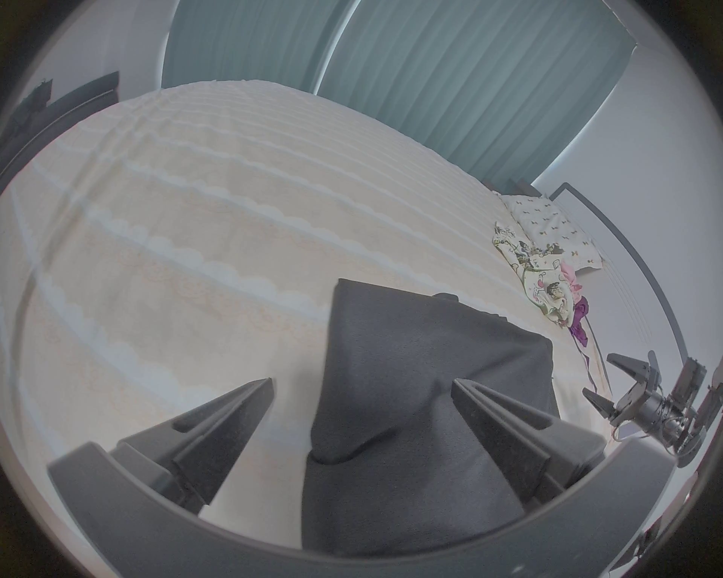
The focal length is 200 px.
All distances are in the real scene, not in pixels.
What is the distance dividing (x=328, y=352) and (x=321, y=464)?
2.36 inches

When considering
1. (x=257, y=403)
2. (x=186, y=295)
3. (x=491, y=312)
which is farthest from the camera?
(x=491, y=312)

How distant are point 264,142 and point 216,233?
0.695ft

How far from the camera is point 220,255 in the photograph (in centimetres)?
12.1

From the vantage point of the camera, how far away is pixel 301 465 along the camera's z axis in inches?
2.99

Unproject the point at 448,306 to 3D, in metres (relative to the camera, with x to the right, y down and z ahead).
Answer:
(0.073, 0.014, 0.155)

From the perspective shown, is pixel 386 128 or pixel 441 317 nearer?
pixel 441 317

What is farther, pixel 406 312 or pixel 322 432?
pixel 406 312

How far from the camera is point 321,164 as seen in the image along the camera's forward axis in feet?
0.843

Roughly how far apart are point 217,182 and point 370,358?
0.216 metres

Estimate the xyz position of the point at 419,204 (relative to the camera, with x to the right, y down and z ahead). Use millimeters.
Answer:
(103, -149, 320)

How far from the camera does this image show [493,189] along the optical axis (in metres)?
1.257

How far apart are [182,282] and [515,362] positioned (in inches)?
11.61

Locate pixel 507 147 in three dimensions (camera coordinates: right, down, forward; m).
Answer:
(1.113, -1.079, 1.059)

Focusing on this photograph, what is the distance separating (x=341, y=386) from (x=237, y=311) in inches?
3.00

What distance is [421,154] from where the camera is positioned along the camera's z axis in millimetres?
680

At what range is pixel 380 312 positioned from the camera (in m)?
0.126

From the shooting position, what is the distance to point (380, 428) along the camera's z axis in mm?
88

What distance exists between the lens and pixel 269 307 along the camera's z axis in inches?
4.67

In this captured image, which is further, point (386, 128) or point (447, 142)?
point (447, 142)

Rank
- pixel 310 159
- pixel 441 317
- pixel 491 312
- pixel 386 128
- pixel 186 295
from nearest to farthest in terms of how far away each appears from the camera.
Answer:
pixel 186 295 < pixel 441 317 < pixel 491 312 < pixel 310 159 < pixel 386 128

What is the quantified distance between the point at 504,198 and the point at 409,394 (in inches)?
57.09

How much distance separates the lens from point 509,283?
320mm
